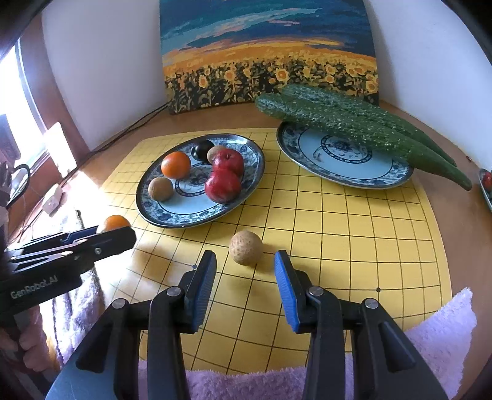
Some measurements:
Look at the loose brown fruit located at (245, 248). Is the sunflower painting farther from the camera than that, or closer?
A) closer B) farther
Answer: B
With respect to the picture, does the sunflower painting head down or up to reach the loose brown fruit located at (245, 248)?
A) up B) down
Answer: B
Considering only width, is the loose brown fruit located at (245, 248) too wide to pass between fingers opened to 40 mm?
A) No B) Yes
Answer: A
